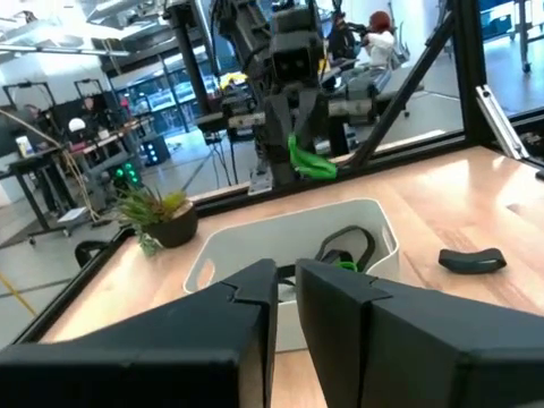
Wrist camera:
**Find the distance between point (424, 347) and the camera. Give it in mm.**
Somewhere near 46 mm.

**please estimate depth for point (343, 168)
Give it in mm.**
Approximately 720 mm.

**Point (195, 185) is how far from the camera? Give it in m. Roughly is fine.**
It's roughly 3.36 m from the lens.

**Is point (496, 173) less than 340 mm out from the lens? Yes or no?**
No

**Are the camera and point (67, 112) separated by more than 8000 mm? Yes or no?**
No

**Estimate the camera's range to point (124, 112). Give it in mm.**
Close to 4323 mm.

